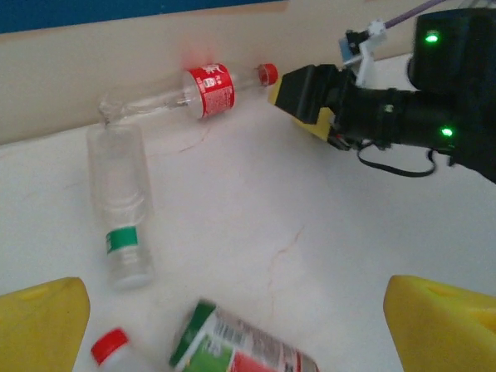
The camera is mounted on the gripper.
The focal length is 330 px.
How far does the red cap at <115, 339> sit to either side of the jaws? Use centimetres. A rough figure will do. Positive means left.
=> 10
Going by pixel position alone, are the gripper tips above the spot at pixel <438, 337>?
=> yes
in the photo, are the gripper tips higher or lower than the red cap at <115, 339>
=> higher
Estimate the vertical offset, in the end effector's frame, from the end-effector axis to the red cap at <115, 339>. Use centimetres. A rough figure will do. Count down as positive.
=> 18
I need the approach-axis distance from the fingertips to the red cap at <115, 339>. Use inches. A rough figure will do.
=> 5
